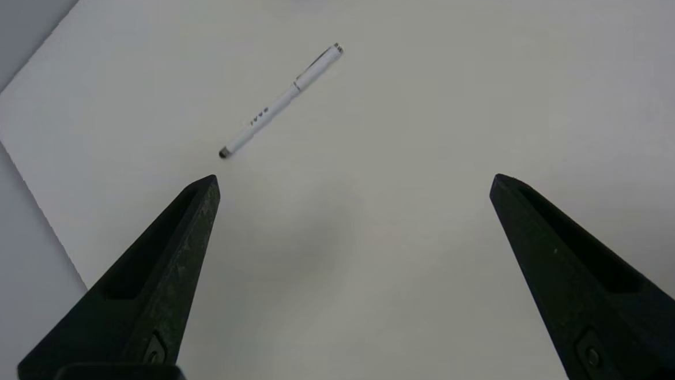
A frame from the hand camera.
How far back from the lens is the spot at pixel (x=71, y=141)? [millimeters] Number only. 392
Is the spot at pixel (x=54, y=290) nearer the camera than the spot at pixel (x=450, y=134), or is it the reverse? spot at pixel (x=450, y=134)
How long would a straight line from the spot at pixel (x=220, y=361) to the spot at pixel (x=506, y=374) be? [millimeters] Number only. 247
